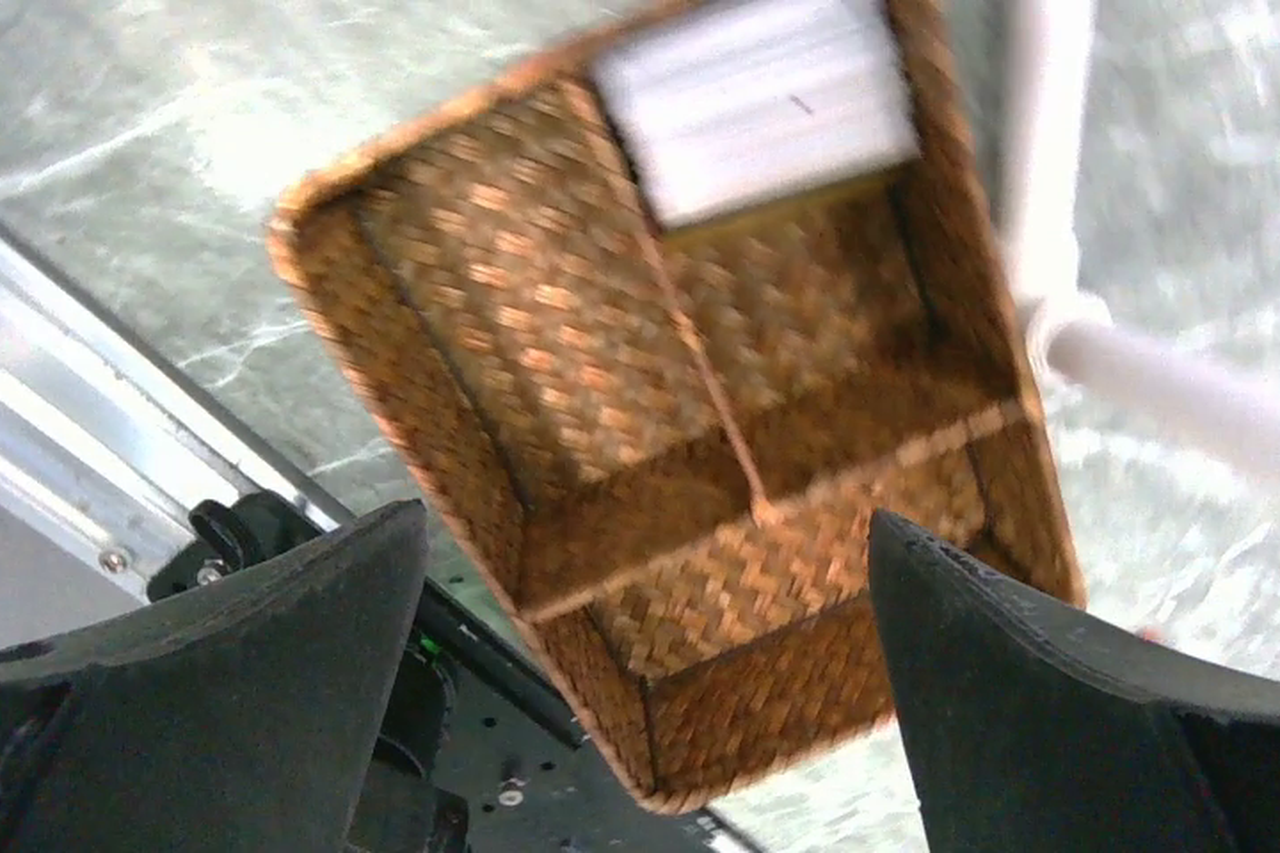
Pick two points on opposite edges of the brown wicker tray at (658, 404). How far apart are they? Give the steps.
Physical size ≈ 19.1 cm
Opposite edges: (448, 522), (990, 247)
Size in the image = √((990 - 448)² + (522 - 247)²) = 608 px
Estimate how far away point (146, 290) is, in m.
0.281
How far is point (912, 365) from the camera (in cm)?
30.3
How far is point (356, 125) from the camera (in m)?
0.267
